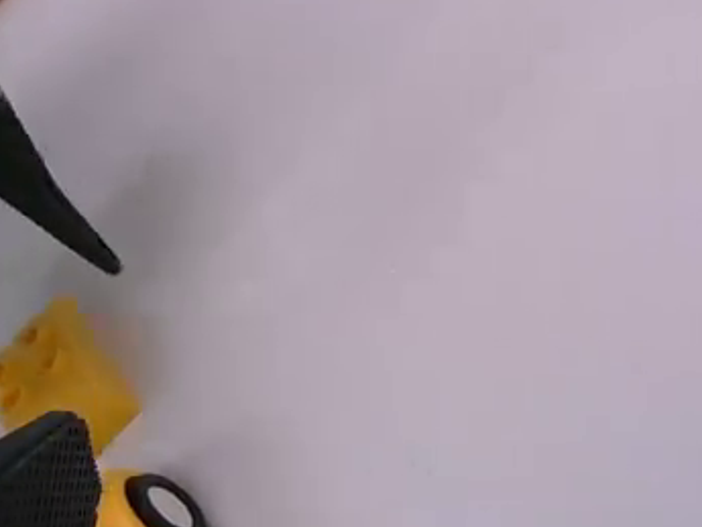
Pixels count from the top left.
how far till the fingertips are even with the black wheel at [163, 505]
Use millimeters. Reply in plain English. Along the tool axis, the black wheel at [163, 505] sits beyond the tool tip by 92 millimeters.
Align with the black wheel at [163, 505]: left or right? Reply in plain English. For alignment with the black wheel at [163, 505], the direction of travel is left.
